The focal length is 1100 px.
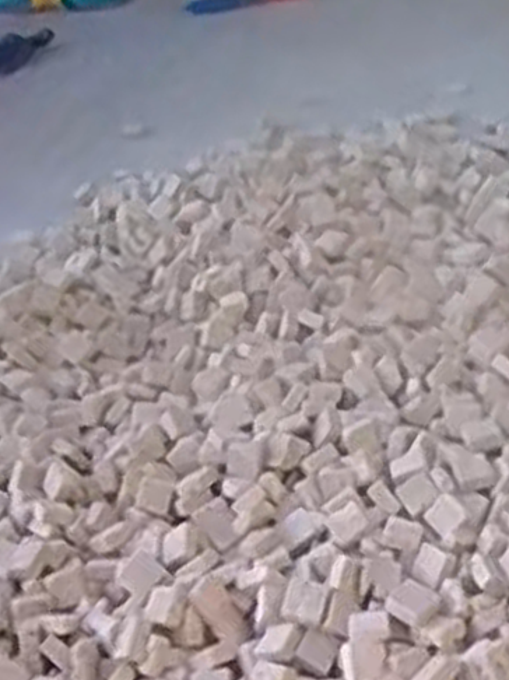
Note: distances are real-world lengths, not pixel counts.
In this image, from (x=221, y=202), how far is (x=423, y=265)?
0.152 m

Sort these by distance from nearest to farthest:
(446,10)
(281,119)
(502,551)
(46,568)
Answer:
(502,551), (46,568), (281,119), (446,10)

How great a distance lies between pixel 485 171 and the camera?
2.197ft

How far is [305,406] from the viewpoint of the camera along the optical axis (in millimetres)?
528

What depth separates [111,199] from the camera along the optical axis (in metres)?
0.737

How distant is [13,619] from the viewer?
1.567 ft

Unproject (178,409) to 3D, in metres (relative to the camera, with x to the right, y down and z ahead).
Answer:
(-0.038, 0.035, 0.568)

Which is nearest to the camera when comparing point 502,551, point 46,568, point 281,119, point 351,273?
point 502,551

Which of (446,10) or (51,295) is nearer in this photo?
(51,295)

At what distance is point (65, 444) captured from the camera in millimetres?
558

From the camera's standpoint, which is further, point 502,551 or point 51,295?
point 51,295

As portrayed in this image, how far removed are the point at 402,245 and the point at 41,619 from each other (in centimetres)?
28.4

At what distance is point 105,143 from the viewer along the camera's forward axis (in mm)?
834

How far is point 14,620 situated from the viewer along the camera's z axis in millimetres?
477

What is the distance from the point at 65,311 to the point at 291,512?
0.224 meters

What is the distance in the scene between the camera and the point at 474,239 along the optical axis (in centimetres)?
61.7

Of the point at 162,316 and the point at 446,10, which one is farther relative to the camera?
the point at 446,10

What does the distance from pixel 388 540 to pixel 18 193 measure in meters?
0.445

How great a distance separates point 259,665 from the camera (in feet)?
1.422

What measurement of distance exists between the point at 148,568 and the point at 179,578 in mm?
16

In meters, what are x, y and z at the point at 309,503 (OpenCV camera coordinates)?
(0.025, 0.072, 0.492)

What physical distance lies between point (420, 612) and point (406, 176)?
0.325 metres

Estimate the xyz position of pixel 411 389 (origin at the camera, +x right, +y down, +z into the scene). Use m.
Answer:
(0.076, 0.024, 0.528)
